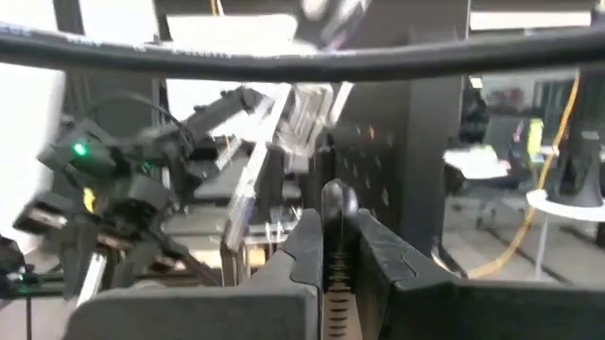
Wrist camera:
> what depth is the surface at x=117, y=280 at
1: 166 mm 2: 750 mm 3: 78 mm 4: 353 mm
4
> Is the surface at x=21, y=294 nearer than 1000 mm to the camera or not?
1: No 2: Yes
2
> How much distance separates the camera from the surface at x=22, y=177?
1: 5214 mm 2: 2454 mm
2
